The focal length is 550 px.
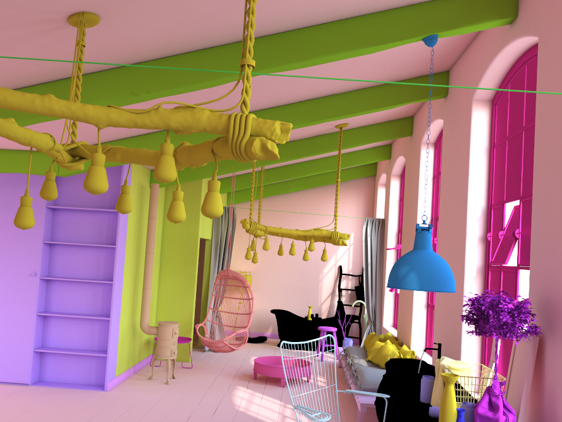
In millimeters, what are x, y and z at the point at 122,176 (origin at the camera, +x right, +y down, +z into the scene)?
(-2091, -456, 7184)

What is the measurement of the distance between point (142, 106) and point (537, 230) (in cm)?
375

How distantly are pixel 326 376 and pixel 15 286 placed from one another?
481 centimetres

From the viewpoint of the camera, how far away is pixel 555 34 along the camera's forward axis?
141 inches

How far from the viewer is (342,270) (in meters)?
12.3

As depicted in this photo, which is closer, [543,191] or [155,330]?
[543,191]

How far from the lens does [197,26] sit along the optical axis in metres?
3.95

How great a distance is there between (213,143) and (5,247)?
573cm

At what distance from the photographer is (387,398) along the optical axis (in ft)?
16.9

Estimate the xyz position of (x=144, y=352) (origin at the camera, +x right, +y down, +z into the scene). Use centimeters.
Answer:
(-217, 226, 862)

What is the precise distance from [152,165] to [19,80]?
5.96 ft

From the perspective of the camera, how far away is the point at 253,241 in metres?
8.73

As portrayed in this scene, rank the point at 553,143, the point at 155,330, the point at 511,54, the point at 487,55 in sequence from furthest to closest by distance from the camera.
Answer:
the point at 155,330 → the point at 487,55 → the point at 511,54 → the point at 553,143

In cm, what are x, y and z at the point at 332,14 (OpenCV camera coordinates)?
(39, -150, 420)

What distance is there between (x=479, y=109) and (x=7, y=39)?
4115 millimetres

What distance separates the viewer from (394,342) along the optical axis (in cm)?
803

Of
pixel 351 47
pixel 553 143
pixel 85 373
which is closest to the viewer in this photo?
pixel 553 143

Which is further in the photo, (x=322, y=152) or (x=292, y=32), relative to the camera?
(x=322, y=152)

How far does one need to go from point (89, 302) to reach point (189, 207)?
8.58 feet

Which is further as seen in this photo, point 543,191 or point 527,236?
point 527,236

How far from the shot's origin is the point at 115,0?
3.38 meters

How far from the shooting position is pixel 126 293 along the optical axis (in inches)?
298

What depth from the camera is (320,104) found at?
6338mm
